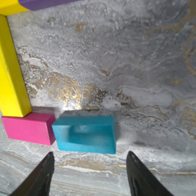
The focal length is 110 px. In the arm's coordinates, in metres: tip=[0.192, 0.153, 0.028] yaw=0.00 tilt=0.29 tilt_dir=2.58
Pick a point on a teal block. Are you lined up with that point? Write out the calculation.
Teal block: at (85, 134)
Going straight down, the gripper lands at: (94, 151)
Offset right in the picture ≈ -0.009 m
Offset up in the picture ≈ 0.016 m
Picture right, in the arm's axes = (cos(yaw), sin(yaw)) = (cos(0.00), sin(0.00)) = (1.000, 0.000)
Picture up, in the arm's axes = (-sin(yaw), cos(yaw)) = (0.000, 1.000)
Move = offset right × picture right + offset up × picture up = -0.009 × (1.000, 0.000) + 0.016 × (0.000, 1.000) = (-0.009, 0.016) m
New position = tip + move = (0.192, 0.153) + (-0.009, 0.016) = (0.183, 0.169) m
Length of the move = √((-0.009)² + 0.016²) = 0.018 m
Lined up (within 0.02 m)? 0.018 < 0.02, so yes
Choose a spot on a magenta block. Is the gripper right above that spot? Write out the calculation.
Magenta block: at (27, 127)
Going straight down, the gripper lands at: (94, 151)
Offset right in the picture ≈ -0.075 m
Offset up in the picture ≈ 0.009 m
Picture right, in the arm's axes = (cos(yaw), sin(yaw)) = (cos(0.00), sin(0.00)) = (1.000, 0.000)
Picture up, in the arm's axes = (-sin(yaw), cos(yaw)) = (0.000, 1.000)
Move = offset right × picture right + offset up × picture up = -0.075 × (1.000, 0.000) + 0.009 × (0.000, 1.000) = (-0.075, 0.009) m
New position = tip + move = (0.192, 0.153) + (-0.075, 0.009) = (0.117, 0.162) m
Length of the move = √((-0.075)² + 0.009²) = 0.076 m
Lined up (within 0.02 m)? 0.076 ≥ 0.02, so no
